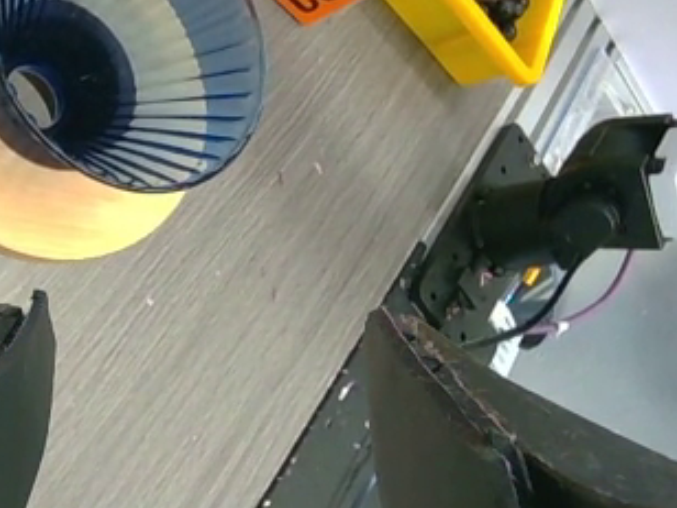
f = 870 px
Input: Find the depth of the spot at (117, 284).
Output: Looks like 44.4 cm.
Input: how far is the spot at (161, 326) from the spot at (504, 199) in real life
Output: It's about 28.5 cm.
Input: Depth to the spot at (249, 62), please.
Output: The spot at (249, 62) sits about 27.4 cm away.
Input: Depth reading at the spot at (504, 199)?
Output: I'd say 63.4 cm.
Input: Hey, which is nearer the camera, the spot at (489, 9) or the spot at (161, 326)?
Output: The spot at (161, 326), it seems.
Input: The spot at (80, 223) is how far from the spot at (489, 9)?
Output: approx 44.4 cm
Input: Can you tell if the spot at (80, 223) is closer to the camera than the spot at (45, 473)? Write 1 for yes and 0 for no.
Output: 1
